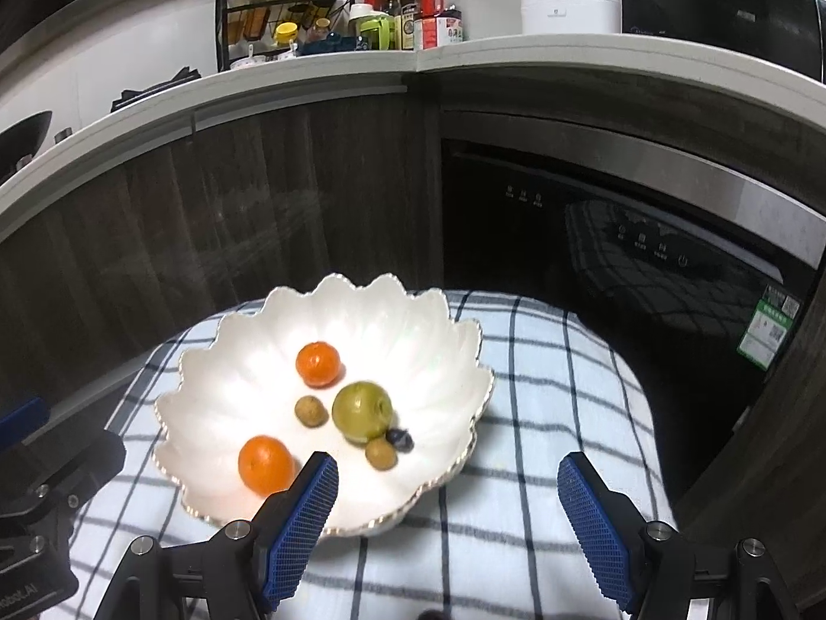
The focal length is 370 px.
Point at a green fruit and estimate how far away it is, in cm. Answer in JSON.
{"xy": [361, 411], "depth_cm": 26.3}
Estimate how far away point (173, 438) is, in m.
0.23
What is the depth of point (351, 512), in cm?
23.4
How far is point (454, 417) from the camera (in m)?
0.28
